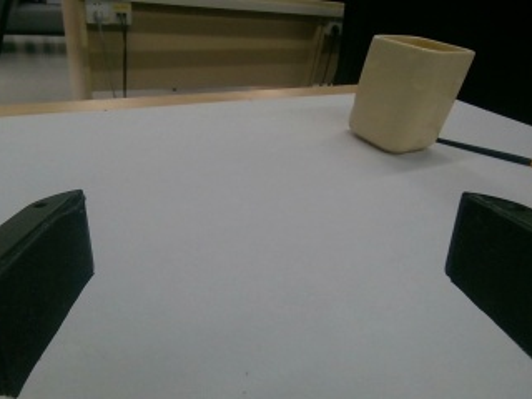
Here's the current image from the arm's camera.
The width of the cup seen at (416, 67) is 9.9 cm.
